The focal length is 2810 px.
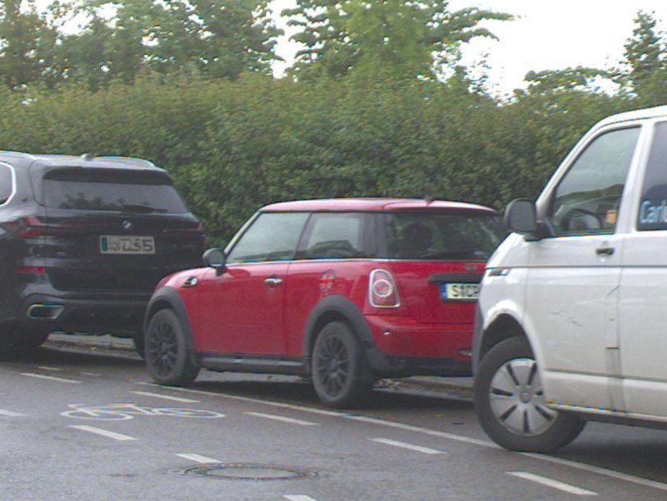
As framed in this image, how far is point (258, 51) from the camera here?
35.6 metres

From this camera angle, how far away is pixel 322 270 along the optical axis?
63.9 feet

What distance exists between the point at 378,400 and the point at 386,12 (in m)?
12.3

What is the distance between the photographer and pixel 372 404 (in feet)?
61.5

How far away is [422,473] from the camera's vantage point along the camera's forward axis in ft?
50.0

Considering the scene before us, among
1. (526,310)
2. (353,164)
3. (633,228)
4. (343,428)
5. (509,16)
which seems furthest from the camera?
(509,16)

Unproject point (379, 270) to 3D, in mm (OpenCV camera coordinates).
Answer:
(311, 137, 19138)

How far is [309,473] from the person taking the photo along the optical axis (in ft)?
49.3

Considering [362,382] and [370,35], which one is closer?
[362,382]

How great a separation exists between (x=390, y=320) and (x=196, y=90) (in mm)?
17513

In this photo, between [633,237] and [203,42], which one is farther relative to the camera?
[203,42]

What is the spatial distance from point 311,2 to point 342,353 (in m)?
20.3

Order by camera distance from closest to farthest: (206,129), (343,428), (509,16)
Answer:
(343,428), (206,129), (509,16)

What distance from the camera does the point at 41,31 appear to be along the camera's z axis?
36.2 metres

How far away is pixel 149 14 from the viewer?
35.4 metres

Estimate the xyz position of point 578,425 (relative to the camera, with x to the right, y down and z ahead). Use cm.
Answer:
(134, 95, 1538)

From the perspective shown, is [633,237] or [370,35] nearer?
[633,237]

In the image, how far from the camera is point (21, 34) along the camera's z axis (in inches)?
1492

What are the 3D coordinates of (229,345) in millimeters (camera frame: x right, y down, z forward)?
(-756, 682, 20491)

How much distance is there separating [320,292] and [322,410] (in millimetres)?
1019

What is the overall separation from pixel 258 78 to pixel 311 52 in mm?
1761

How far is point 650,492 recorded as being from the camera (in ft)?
48.6

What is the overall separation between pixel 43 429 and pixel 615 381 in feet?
14.5
